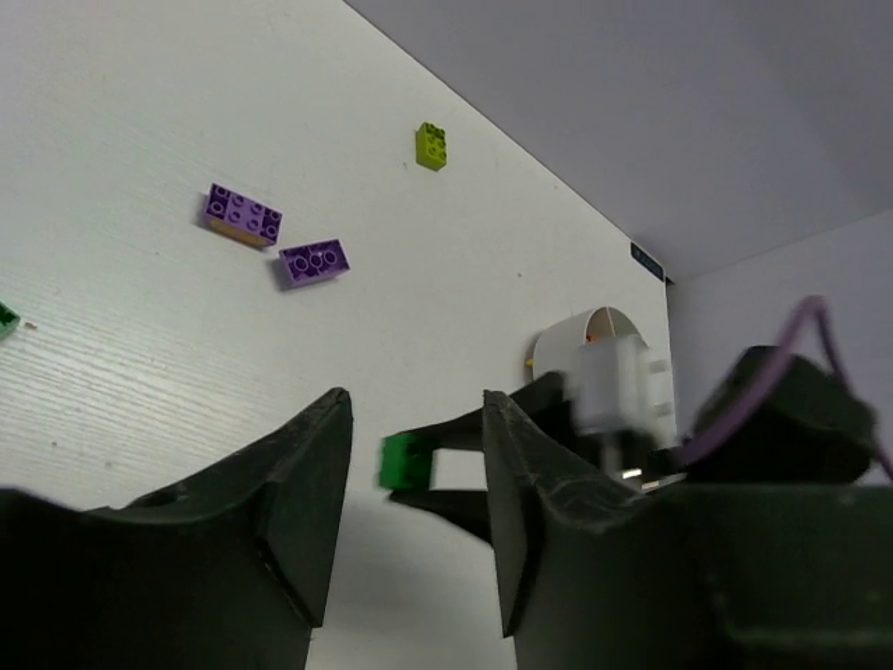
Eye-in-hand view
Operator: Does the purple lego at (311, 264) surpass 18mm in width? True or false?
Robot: true
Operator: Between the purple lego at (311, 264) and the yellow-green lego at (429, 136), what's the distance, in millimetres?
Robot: 258mm
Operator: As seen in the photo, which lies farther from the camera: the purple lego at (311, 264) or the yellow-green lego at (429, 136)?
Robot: the yellow-green lego
